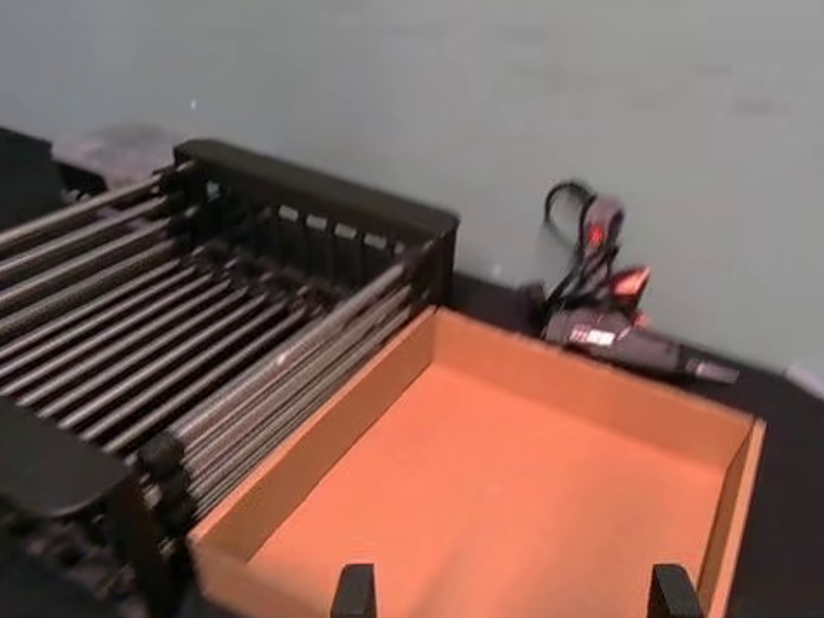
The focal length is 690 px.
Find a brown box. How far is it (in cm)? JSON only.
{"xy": [510, 478], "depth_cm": 36.5}
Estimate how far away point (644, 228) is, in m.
0.451
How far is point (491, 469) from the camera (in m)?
0.368
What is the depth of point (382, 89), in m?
0.485
